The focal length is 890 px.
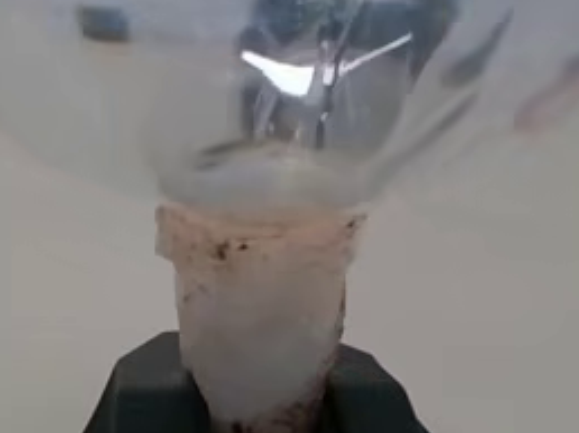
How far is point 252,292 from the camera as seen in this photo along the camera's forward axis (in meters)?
0.065

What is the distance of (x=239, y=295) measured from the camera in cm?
6.5

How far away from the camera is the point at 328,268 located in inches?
2.62

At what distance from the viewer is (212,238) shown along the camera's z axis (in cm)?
6.3
